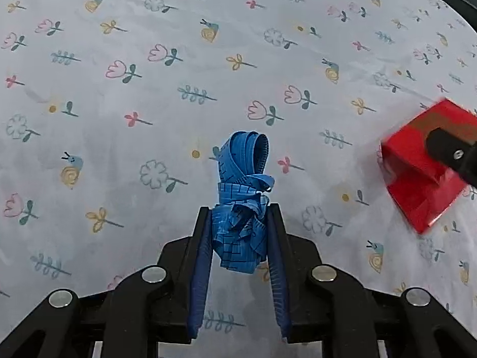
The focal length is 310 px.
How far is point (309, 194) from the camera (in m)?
0.185
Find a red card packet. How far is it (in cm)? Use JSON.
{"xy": [424, 188], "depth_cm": 19.5}
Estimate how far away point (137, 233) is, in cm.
15.5
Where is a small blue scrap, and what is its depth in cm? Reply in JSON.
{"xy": [238, 217], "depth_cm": 10.4}
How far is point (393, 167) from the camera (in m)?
0.202
